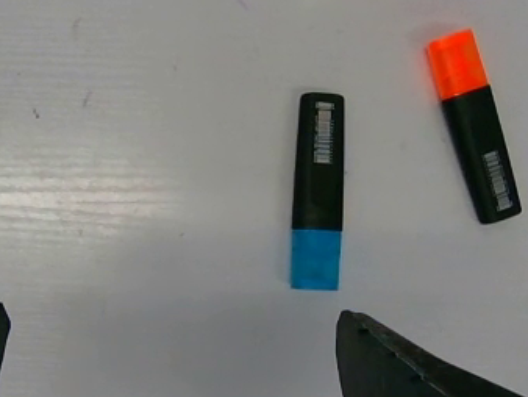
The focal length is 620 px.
Does the orange highlighter at pixel <461, 82> stretch wider than 10 mm?
yes
Estimate the actual length of the orange highlighter at pixel <461, 82>. [millimeters] A rough figure will do.
104
Let me know the length of the blue-capped highlighter at pixel <319, 189>. [millimeters] A rough figure will do.
103
What would you say the width of the blue-capped highlighter at pixel <319, 189> is? [millimeters] A rough figure will do.
26
depth of the blue-capped highlighter at pixel <319, 189>
[millimeters] A rough figure will do.
322
